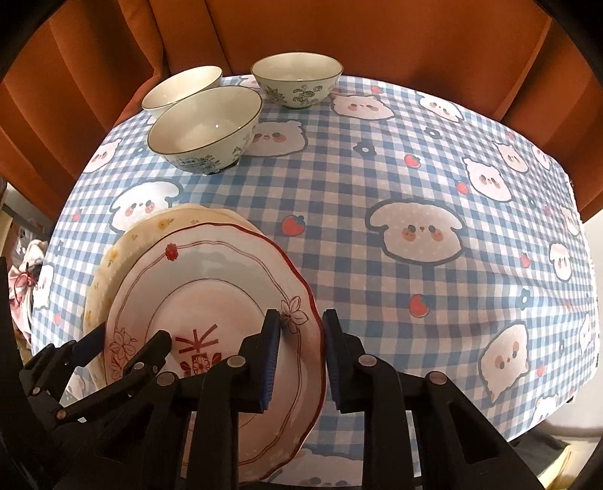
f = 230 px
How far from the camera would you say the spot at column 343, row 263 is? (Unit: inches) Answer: The spot at column 343, row 263 sits about 8.1 inches away.
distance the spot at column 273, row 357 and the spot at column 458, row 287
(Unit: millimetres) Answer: It comes to 202 millimetres.
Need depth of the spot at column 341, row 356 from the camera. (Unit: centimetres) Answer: It's 8.5 centimetres away.
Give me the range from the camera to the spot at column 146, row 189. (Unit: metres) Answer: Roughly 0.241 metres.
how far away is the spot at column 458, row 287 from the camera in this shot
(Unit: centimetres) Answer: I'd say 19.6 centimetres.
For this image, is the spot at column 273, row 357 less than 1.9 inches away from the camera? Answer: nope
